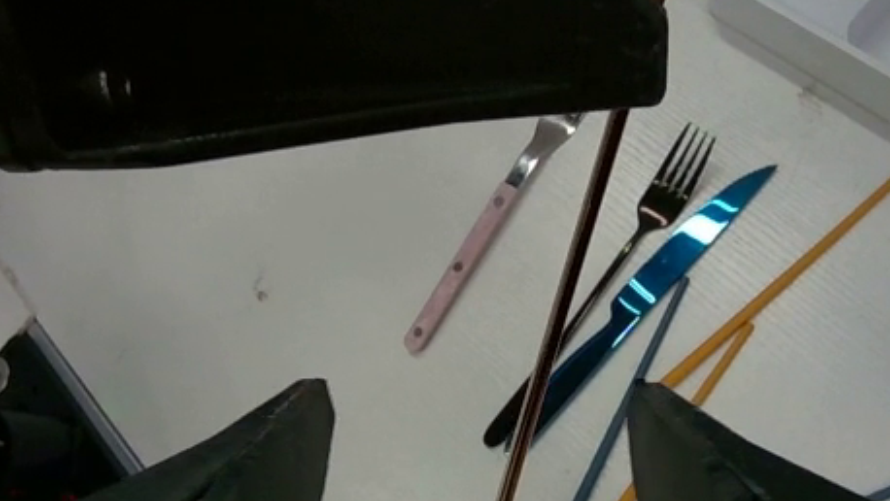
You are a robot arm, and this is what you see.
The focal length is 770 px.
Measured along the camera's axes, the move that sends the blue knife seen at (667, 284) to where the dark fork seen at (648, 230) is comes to 0.8 cm to the left, 3.1 cm up and 1.1 cm forward.
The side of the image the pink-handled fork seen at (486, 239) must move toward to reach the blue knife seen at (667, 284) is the right.
